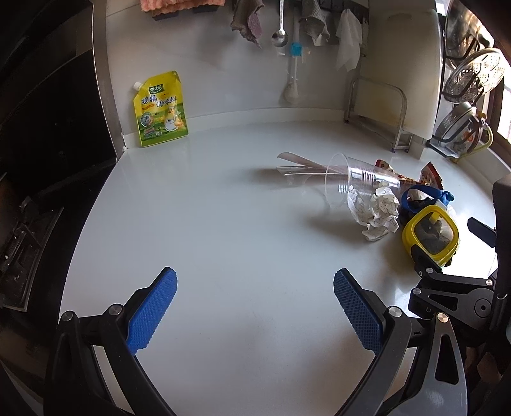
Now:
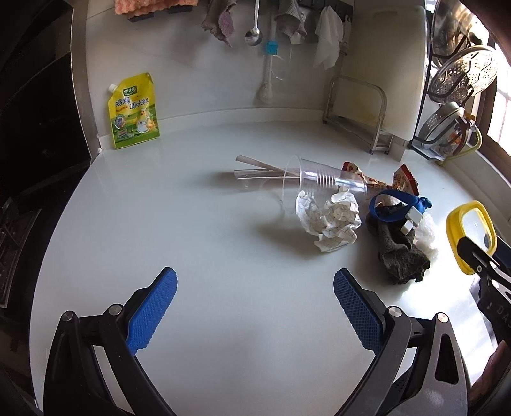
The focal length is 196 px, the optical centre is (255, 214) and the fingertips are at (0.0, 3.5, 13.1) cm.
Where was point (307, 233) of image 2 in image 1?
[357, 223]
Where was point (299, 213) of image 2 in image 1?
[349, 206]
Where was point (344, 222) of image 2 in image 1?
[385, 214]
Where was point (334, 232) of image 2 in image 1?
[378, 223]
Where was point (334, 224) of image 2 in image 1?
[378, 215]
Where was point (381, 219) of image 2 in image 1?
[412, 211]
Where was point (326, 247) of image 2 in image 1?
[372, 236]
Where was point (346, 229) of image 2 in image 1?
[390, 219]
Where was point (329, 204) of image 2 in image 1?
[375, 197]
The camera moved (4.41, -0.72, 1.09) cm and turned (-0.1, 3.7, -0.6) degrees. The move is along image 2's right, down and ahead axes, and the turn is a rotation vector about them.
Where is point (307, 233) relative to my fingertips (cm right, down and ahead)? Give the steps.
Match in image 1: (357, 223)
Lens distortion: too large to triangulate
Depth by eye ~ 21.5 cm
Right of the camera ~ 5.9 cm
Down from the camera ~ 2.2 cm
From the fingertips = (right, down, depth) - fingertips = (5.9, 2.2, 21.5) - (0.0, 3.5, 13.1) = (5.9, -1.3, 8.4) cm
Between the fingers? no
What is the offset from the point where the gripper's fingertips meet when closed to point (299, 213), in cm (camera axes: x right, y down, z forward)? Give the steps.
Match in image 1: (349, 206)
Lens distortion: too large to triangulate
Depth by eye ~ 18.4 cm
Right of the camera = (x - centre x) * depth / focal length = (299 - 255) * 18.4 / 196 = 4.1 cm
Down from the camera = (y - centre y) * depth / focal length = (213 - 214) * 18.4 / 196 = -0.1 cm
From the fingertips = (right, down, depth) - fingertips = (4.1, -0.1, 18.4) - (0.0, 3.5, 13.1) = (4.1, -3.6, 5.3) cm
Between the fingers? no
